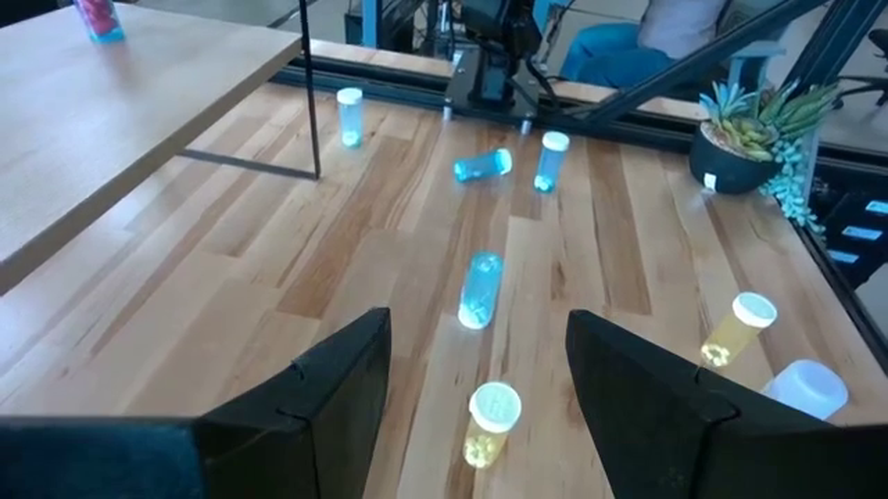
Looking down the gripper's axis, the fingertips are behind the yellow bottle at pixel (486, 422) by 9cm.
In the wrist camera image, the vertical offset of the yellow bottle at pixel (486, 422) from the gripper's pointing line is 11cm down.
